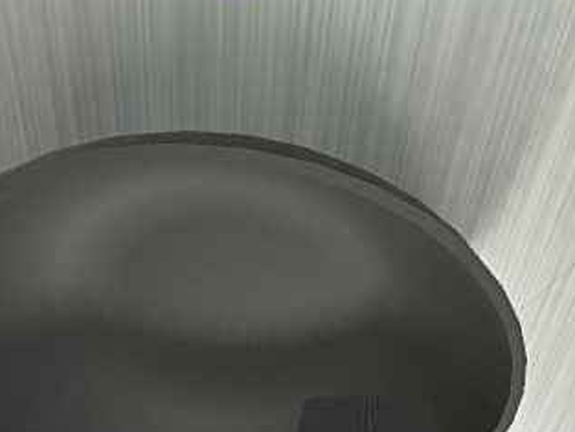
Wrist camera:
Between the bowl at 188,328 and the point at 129,195, which is nearer the lens? Answer in a sentence. Pretty sure it's the point at 129,195.
Which of the point at 463,15 and the point at 90,431 is at the greater distance from the camera? Tell me briefly. Looks like the point at 90,431.
Distance, the point at 559,19 to the bowl at 188,328? Answer in a sentence. It's about 11.4 cm.
Camera-to-point at 559,19 range? Tell me briefly. About 14.2 cm.
From the camera, how far is the point at 473,320? Tell me briefly. Around 17.0 cm.
